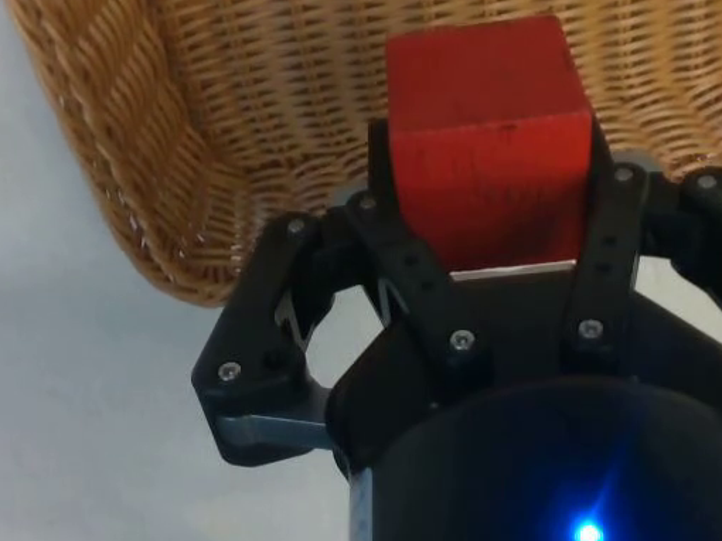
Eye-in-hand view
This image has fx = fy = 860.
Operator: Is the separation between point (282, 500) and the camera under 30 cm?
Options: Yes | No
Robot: No
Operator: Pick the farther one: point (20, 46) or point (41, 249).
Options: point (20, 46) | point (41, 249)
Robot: point (41, 249)
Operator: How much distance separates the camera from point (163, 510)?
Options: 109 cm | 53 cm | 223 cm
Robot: 53 cm
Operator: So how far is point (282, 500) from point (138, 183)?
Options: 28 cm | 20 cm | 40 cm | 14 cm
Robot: 28 cm
